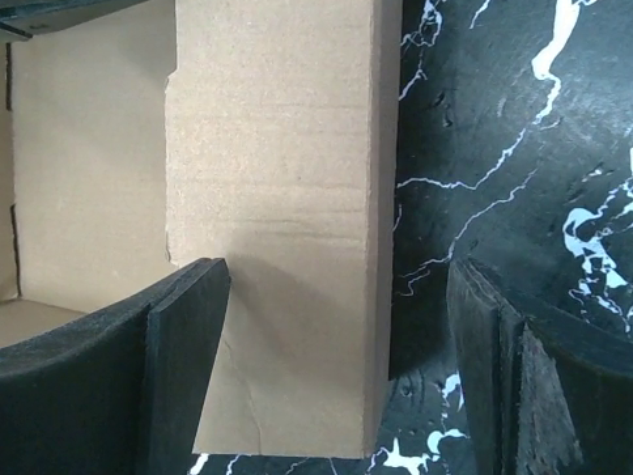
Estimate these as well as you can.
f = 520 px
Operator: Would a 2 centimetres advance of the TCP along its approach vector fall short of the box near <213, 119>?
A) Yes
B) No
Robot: A) Yes
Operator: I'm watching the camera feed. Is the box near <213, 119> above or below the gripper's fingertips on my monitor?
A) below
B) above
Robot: B) above
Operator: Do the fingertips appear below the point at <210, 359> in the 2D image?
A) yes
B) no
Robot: B) no
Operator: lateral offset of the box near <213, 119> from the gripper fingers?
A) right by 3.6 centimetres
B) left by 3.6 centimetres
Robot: B) left by 3.6 centimetres
